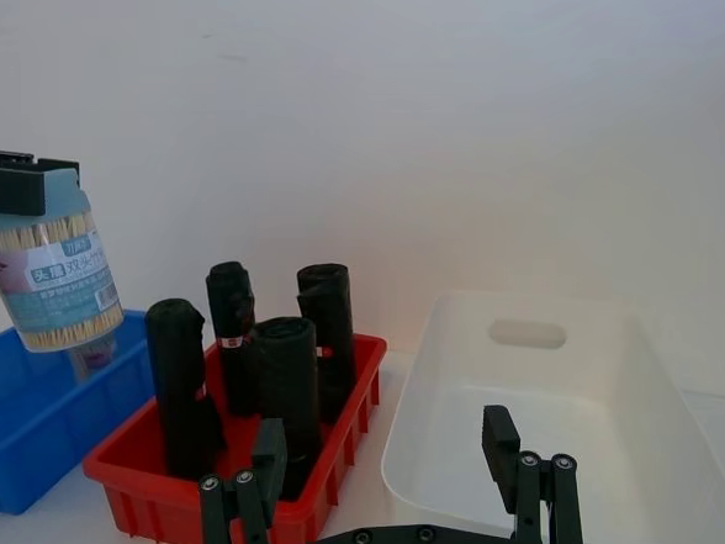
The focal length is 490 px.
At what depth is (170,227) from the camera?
665mm

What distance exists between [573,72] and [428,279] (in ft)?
0.87

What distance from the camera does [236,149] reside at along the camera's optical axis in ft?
1.95

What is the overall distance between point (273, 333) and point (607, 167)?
14.41 inches

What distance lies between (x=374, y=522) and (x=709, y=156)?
0.45 meters

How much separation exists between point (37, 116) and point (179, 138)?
22.0 centimetres

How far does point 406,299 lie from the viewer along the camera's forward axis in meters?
0.60

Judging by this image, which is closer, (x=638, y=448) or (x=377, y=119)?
(x=638, y=448)

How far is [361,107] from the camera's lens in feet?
1.74

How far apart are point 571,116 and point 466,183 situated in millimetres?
121

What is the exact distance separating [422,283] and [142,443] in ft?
1.11

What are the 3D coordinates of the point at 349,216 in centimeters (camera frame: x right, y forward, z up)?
(-1.5, 58.1, 6.6)

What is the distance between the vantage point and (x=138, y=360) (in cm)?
51.0

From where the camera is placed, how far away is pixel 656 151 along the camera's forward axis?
459 mm

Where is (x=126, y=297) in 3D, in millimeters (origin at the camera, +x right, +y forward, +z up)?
(-356, 738, -39)

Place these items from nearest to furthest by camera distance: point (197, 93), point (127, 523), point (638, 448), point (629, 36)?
point (127, 523), point (638, 448), point (629, 36), point (197, 93)

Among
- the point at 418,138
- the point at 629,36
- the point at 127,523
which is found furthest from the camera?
the point at 418,138

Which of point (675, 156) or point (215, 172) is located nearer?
point (675, 156)

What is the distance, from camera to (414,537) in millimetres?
113

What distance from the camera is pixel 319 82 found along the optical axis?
535 mm

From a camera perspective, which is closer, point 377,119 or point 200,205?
point 377,119

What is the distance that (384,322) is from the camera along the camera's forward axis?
621 millimetres

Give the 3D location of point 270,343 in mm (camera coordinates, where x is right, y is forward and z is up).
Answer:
(-62, 331, -49)
